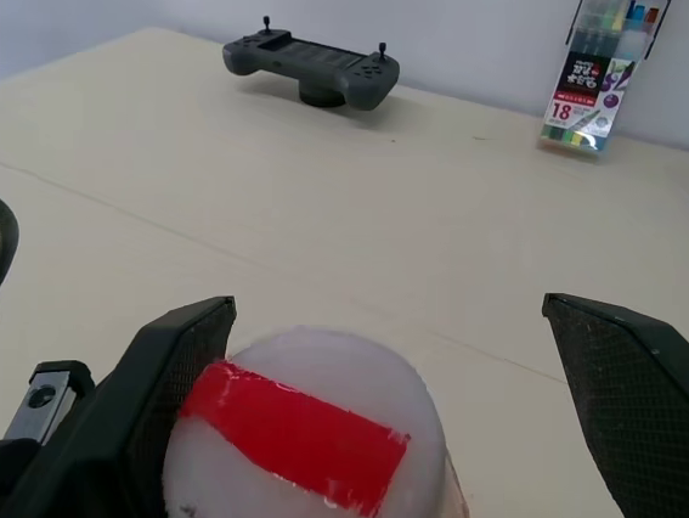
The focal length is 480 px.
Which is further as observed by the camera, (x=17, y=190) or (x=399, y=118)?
(x=399, y=118)

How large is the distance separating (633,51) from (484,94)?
0.175 metres

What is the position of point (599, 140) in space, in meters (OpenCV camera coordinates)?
(0.262, -0.122, 0.491)

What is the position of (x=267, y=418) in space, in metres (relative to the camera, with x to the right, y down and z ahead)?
(-0.011, 0.023, 0.068)

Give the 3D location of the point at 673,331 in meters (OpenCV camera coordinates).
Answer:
(0.051, 0.011, 0.074)

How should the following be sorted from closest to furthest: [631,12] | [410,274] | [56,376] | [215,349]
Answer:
[215,349] → [56,376] → [410,274] → [631,12]

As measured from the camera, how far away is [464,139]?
53.8 cm

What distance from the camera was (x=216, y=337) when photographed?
0.094 m

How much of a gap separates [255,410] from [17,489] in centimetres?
2.9

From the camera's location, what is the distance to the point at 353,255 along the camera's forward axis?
0.373m

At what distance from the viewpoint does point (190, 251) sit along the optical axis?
0.369 metres

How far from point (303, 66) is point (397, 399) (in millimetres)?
522

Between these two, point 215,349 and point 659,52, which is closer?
point 215,349

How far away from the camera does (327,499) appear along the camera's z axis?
61 millimetres

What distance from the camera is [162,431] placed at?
0.212 ft

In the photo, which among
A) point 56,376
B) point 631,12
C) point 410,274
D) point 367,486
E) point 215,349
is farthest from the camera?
point 631,12

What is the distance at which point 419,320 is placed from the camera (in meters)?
0.325

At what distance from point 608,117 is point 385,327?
34.6cm

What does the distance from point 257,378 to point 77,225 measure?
0.376m

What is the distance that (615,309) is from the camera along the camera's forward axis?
3.33 inches

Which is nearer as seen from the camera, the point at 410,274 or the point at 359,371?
the point at 359,371

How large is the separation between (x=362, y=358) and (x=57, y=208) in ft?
1.334

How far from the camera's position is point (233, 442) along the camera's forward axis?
0.217 feet
